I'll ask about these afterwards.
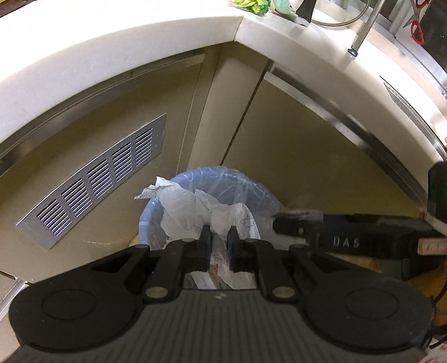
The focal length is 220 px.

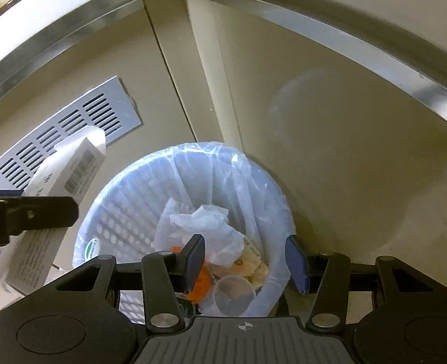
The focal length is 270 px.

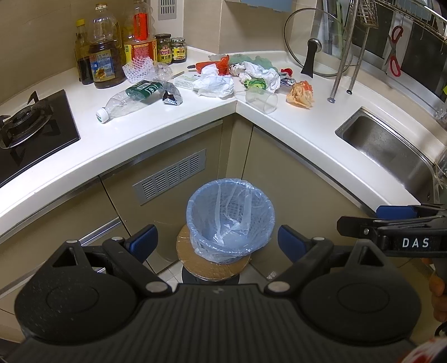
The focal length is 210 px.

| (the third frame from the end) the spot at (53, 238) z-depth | 196 millimetres. |
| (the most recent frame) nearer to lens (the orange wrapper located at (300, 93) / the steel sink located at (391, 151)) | The orange wrapper. |
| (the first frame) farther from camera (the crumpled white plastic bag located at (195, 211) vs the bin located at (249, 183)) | The bin. |
